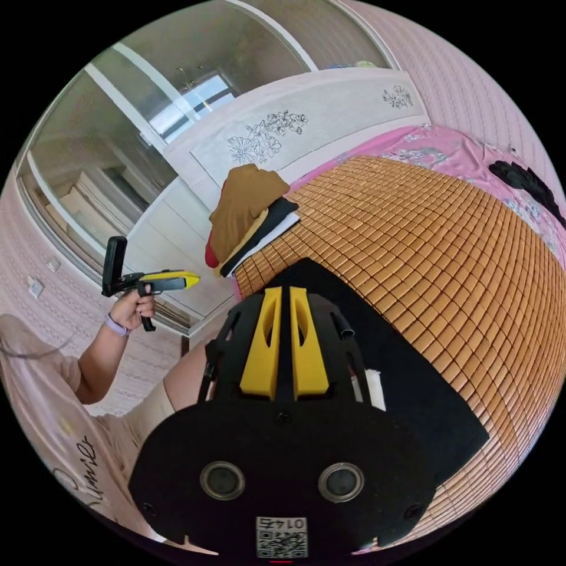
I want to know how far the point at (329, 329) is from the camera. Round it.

0.08 m from the camera.

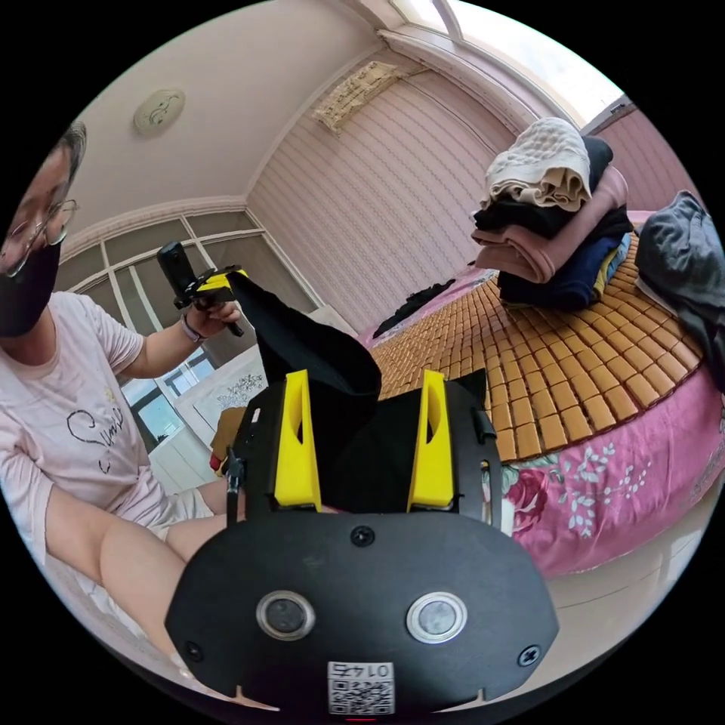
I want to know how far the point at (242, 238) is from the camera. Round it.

2.11 m from the camera.

